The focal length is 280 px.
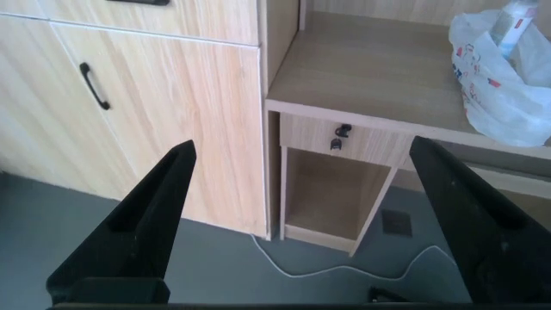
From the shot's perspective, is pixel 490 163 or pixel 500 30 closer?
pixel 500 30

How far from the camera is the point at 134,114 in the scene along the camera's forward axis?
661 mm

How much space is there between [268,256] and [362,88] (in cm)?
66.3

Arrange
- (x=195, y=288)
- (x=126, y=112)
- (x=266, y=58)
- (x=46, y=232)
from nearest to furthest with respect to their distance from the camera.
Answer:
(x=266, y=58), (x=126, y=112), (x=195, y=288), (x=46, y=232)

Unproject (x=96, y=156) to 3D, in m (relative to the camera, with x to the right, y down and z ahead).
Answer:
(-0.530, -0.016, 0.840)

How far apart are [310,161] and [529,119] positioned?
0.72m

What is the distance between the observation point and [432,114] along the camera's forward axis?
0.52 metres

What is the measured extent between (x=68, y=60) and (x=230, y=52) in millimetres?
369

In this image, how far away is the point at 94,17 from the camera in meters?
0.50

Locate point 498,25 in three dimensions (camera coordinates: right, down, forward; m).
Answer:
(0.416, -0.252, 0.517)

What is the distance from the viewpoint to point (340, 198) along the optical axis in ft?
3.30

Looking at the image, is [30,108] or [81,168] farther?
[81,168]

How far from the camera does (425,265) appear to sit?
0.96 m

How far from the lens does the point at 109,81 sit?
0.60 meters

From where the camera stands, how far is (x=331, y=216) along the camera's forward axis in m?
0.96

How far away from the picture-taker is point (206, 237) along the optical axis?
3.348ft

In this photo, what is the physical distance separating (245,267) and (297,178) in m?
0.36

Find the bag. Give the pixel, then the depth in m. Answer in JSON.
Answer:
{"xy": [504, 95], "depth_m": 0.443}
